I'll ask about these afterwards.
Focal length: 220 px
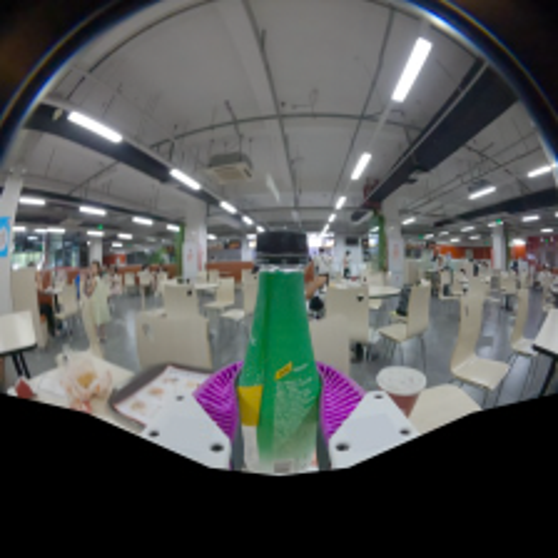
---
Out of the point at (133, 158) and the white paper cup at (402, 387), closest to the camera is the white paper cup at (402, 387).
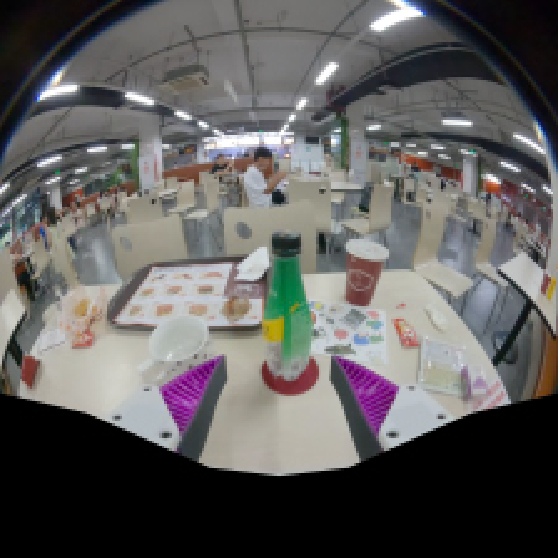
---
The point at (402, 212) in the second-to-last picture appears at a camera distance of 20.0 ft.
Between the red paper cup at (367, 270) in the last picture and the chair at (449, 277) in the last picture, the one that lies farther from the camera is the chair.
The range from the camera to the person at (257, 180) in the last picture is 7.2 ft.
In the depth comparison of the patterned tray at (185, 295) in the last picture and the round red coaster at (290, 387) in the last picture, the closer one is the round red coaster.
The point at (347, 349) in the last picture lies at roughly 1.1 ft from the camera.
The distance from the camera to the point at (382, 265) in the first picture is 19.9 ft.
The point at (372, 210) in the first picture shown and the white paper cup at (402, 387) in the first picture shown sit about 23.8 ft from each other.
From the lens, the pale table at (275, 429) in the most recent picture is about 0.7 ft away.
